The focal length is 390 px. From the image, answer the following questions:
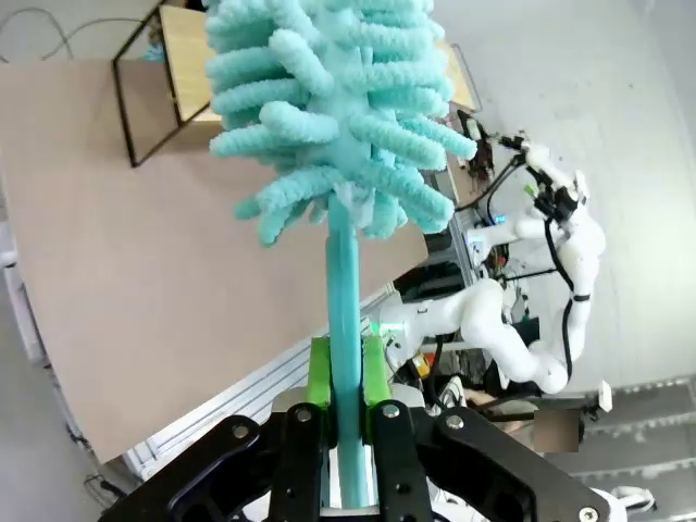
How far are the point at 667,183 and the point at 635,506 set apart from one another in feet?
9.515

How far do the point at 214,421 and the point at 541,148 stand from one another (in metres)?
2.104

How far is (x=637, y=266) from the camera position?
2.970 meters

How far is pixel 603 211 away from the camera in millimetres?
3031

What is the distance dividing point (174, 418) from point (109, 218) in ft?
1.039

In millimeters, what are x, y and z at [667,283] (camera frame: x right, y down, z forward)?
(2975, 153, 2838)

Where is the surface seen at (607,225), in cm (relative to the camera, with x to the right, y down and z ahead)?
(234.4, -37.3, 303.9)

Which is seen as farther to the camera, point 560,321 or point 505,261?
point 505,261

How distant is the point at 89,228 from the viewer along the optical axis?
47.7cm

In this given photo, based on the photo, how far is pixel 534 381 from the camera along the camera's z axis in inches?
45.06

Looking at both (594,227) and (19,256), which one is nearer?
(19,256)

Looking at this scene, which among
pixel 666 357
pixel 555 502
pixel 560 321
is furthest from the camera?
pixel 666 357

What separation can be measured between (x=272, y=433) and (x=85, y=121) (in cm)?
59.6

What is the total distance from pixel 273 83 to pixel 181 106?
17.08 inches

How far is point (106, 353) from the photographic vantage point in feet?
1.543

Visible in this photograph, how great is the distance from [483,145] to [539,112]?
0.947 m

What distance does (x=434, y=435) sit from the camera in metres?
0.101

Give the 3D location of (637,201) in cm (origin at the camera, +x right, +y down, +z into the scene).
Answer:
(257.3, -57.9, 282.4)

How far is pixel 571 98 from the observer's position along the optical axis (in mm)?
2879

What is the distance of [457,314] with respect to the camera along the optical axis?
116.8 centimetres

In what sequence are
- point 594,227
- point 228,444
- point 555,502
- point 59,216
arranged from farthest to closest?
point 594,227 → point 59,216 → point 228,444 → point 555,502

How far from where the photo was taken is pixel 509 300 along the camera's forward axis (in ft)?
8.502

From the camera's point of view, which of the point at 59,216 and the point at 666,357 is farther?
the point at 666,357
